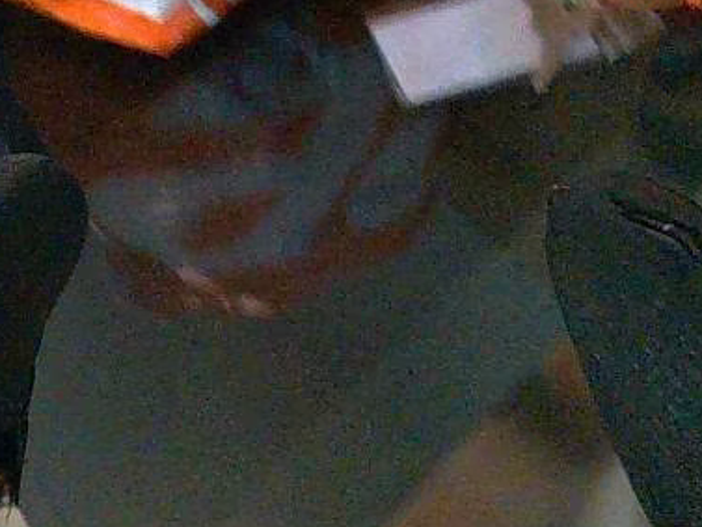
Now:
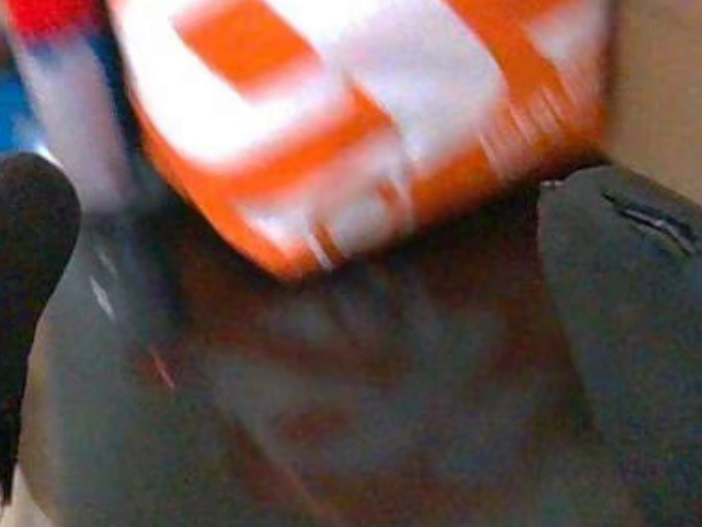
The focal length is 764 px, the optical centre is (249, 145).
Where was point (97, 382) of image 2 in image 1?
hidden
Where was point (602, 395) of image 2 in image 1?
on the gripper
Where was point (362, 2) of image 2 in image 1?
out of view
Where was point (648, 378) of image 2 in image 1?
on the gripper
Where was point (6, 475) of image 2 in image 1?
on the gripper
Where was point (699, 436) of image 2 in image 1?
on the gripper
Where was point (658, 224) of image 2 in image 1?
on the gripper
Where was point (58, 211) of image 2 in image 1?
on the gripper
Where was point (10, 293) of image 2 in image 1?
on the gripper
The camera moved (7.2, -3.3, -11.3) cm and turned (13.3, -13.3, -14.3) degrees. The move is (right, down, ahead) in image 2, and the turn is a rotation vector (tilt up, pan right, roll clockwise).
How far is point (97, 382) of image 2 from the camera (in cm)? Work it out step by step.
In image 1: hidden, so can't triangulate
Depth by eye ~ 43.0 cm
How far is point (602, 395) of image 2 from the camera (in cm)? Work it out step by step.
In image 1: it moves with the camera, so can't triangulate
Depth by eye ~ 8.3 cm
